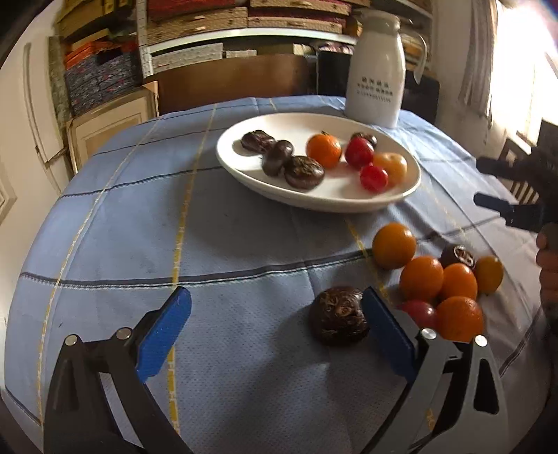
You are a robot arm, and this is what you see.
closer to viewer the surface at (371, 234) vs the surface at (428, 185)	the surface at (371, 234)
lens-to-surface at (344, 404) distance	9.1 cm
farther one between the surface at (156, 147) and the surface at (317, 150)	the surface at (156, 147)
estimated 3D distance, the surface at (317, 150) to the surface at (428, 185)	18.0 cm
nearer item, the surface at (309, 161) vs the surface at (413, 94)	the surface at (309, 161)
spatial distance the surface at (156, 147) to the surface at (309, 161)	30.2 cm
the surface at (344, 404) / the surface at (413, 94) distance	186.6 cm
